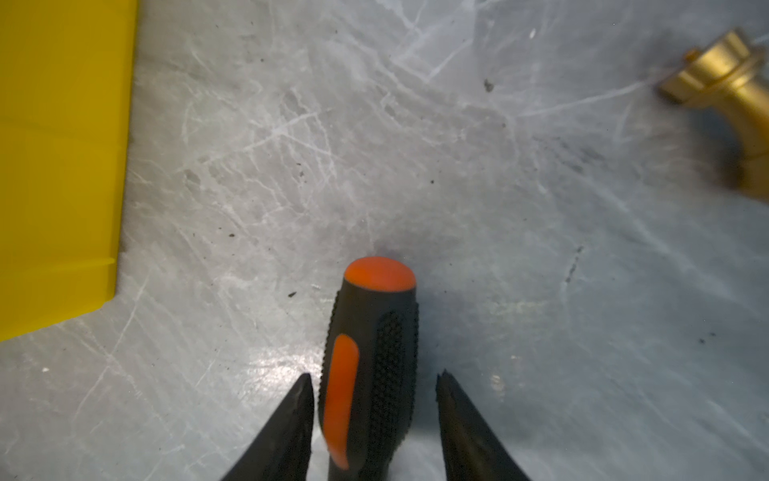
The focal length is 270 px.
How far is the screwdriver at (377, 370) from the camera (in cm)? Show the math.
Physical span: about 2.9 cm
Opposite edges: (323, 366), (415, 373)
Span in pixels = sqrt((415 - 323)^2 + (373 - 366)^2) = 92 px
Distance from the camera = focal length * physical span / span in pixels = 270 * 2.9 / 92 = 8.5 cm
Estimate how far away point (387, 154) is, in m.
0.102
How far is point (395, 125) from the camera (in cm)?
10.1
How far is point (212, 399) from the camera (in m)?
0.116
